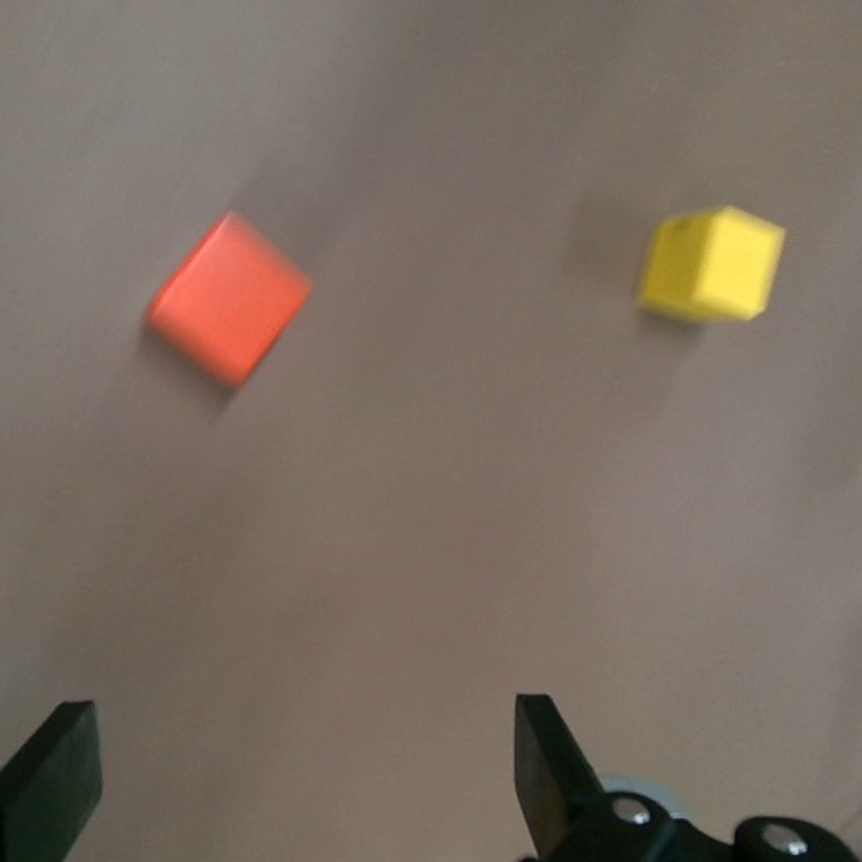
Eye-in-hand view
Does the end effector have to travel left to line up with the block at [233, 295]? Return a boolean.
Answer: true
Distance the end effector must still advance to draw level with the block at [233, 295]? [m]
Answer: 0.154 meters forward.
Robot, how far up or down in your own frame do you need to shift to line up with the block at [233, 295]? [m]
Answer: 0.114 meters up in the wrist view.
